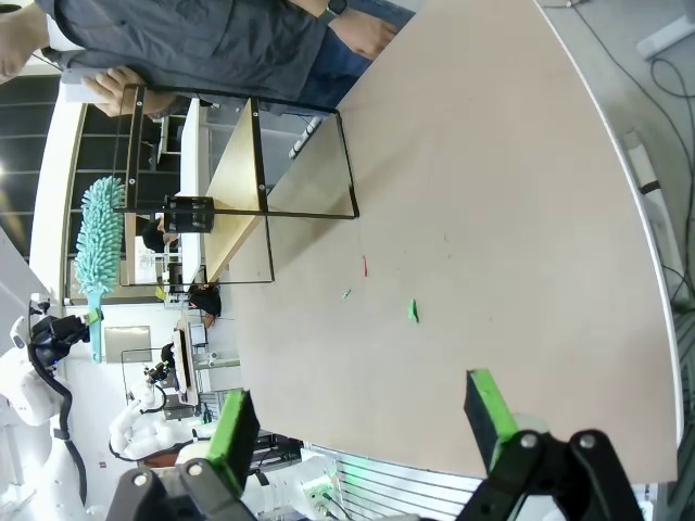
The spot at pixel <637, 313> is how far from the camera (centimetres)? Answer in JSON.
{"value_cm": 25}
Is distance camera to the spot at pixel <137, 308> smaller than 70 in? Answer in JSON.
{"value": false}
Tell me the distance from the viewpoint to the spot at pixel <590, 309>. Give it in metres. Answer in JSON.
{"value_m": 0.30}
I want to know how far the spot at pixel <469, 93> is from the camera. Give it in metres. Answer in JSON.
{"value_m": 0.40}
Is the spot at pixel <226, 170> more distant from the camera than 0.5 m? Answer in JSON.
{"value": true}
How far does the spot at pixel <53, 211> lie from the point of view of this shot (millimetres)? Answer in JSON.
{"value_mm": 3621}
